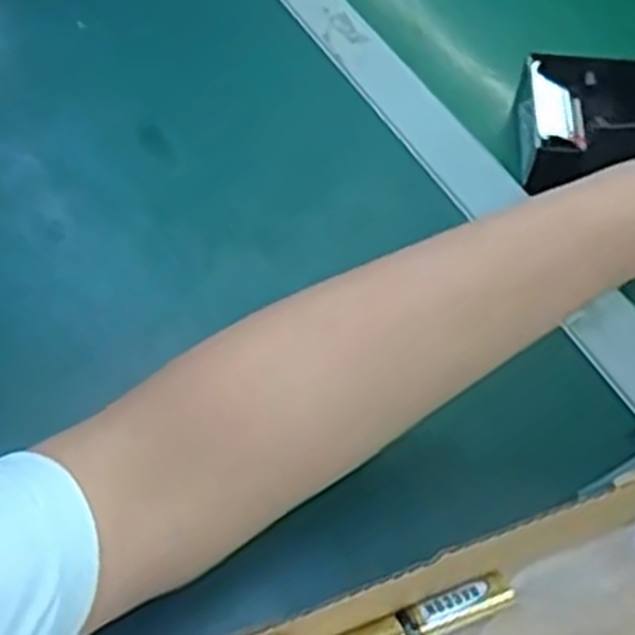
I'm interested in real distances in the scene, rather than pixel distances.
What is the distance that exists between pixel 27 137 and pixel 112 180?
0.07 meters

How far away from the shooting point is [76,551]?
0.34m

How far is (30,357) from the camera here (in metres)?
0.52

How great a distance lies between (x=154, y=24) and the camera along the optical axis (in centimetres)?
61.8

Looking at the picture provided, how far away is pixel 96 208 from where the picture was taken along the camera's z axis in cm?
53.7

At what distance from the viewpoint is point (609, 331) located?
0.53m

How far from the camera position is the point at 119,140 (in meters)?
0.57

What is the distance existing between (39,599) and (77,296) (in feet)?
0.75

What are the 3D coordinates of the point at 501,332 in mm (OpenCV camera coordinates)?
(76, 4, 421)

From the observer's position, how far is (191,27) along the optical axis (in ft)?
2.00

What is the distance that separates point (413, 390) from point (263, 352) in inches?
2.61

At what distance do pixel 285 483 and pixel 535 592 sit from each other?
11.9cm

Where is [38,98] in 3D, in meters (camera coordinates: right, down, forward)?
(-0.185, -0.144, 0.585)

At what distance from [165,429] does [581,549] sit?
0.20m

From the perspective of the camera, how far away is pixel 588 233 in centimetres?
40.1

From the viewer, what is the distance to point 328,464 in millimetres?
416

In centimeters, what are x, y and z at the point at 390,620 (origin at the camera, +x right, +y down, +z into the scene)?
(2.7, 12.2, 42.0)

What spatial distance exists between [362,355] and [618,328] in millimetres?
192
